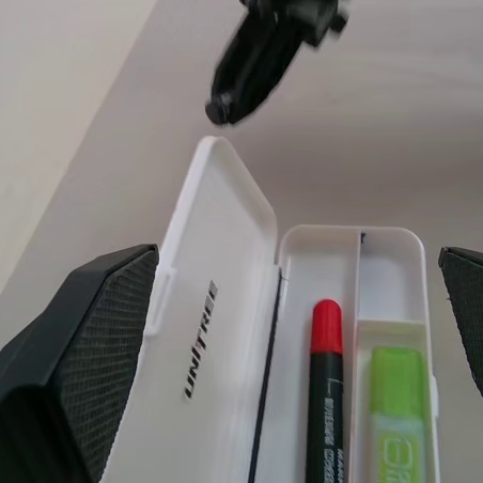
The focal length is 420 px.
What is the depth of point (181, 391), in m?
0.164
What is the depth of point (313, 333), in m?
0.220
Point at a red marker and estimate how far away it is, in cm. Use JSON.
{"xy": [324, 455], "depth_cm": 18.4}
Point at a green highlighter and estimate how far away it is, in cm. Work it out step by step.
Pixel: (398, 429)
Edges: (371, 415), (423, 415)
Apparent size = 423 - 371 = 52 px
Real size ≈ 2.3 cm
Depth = focal length · real size / apparent size = 420 · 2.3 / 52 = 18.6 cm
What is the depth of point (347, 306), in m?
0.235
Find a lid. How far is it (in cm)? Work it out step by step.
Pixel: (398, 375)
Edges: (395, 415), (398, 348)
Apparent size = √((398 - 395)² + (415 - 348)²) = 67 px
Real size ≈ 3.2 cm
Depth = focal length · real size / apparent size = 420 · 3.2 / 67 = 20.1 cm
